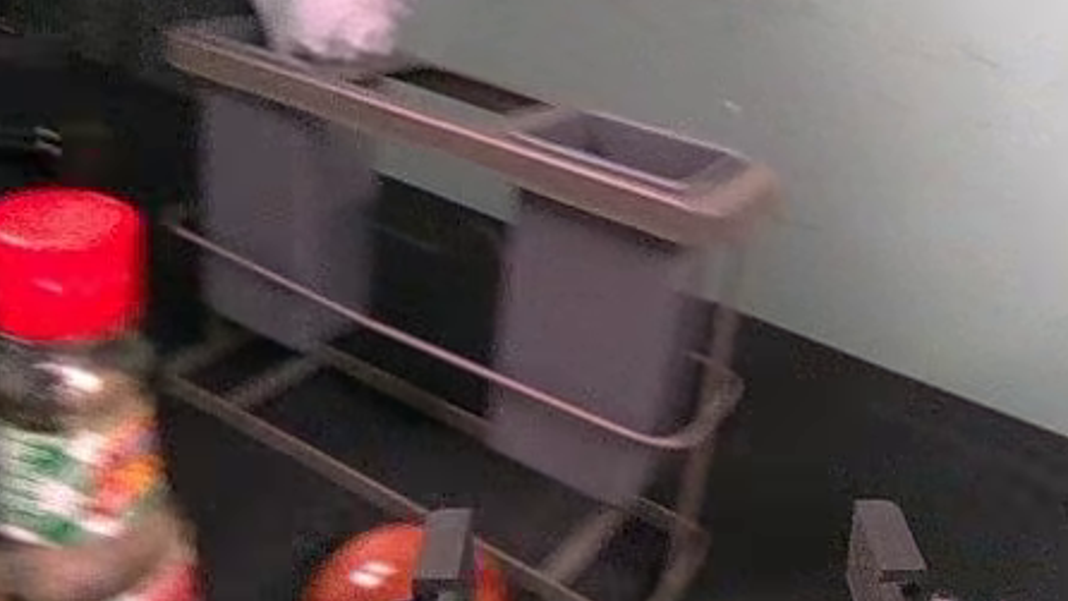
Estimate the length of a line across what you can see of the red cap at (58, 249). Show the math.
Real span ≈ 3.5 cm
Edges: (58, 190), (58, 341)
Apparent span = 341 - 190 = 151 px
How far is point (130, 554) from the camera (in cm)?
22.9
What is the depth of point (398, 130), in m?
0.315
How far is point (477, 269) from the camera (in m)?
0.577
